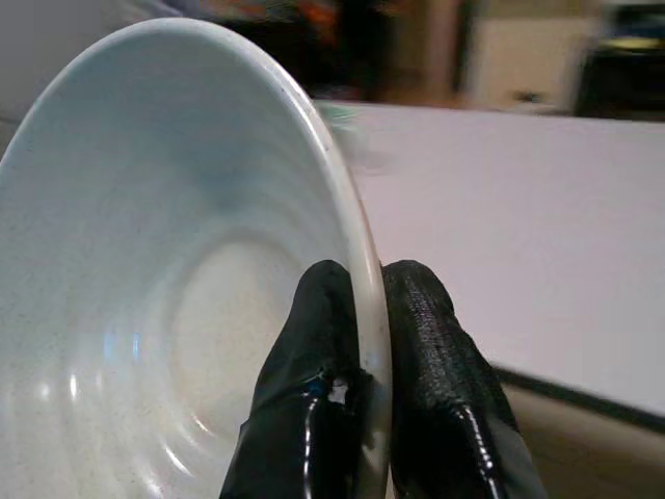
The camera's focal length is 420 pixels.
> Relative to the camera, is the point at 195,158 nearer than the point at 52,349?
Yes
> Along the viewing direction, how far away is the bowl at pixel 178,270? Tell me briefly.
Maybe 14.7 centimetres.
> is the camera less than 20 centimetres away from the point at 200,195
Yes
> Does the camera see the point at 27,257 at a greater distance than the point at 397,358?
Yes
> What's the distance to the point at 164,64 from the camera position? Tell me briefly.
That's 10.8 centimetres.
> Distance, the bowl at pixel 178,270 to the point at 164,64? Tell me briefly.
I get 6.8 centimetres.
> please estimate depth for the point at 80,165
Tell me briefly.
It's roughly 13.9 centimetres from the lens.
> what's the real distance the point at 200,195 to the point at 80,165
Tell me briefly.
Roughly 4.2 centimetres.
